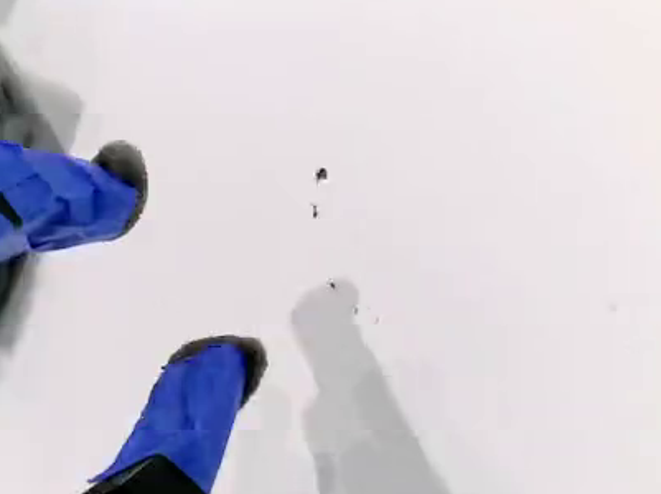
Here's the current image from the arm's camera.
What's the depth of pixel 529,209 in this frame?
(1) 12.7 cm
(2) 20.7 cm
1
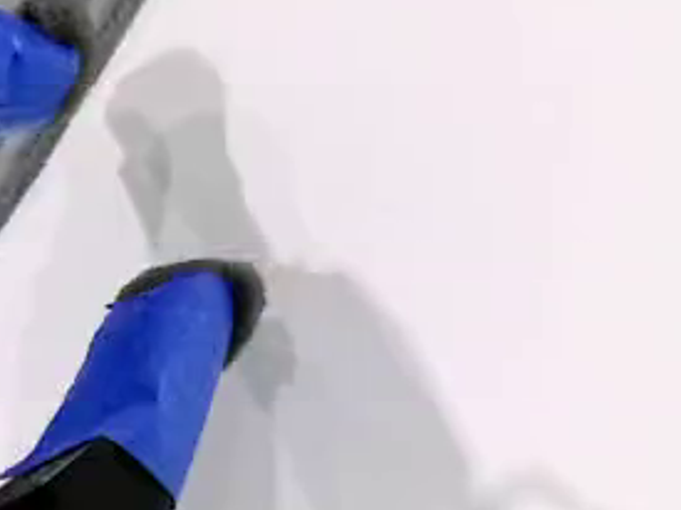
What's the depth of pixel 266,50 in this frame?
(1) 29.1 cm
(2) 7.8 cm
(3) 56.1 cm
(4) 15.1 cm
4
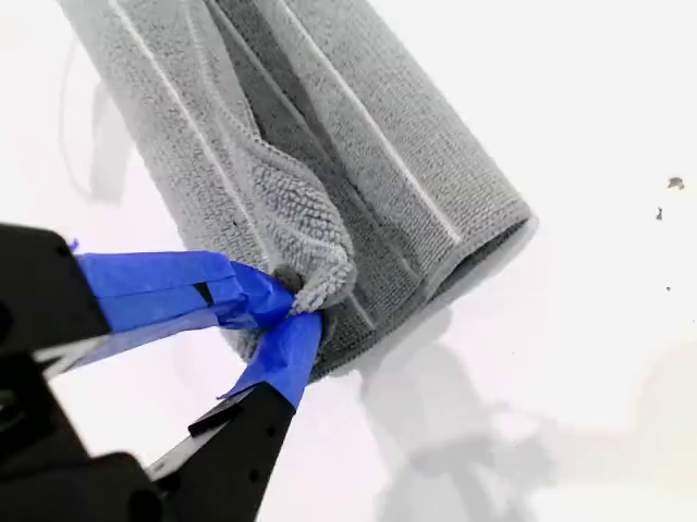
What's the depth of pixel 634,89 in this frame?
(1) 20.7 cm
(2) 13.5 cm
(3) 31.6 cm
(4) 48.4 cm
2
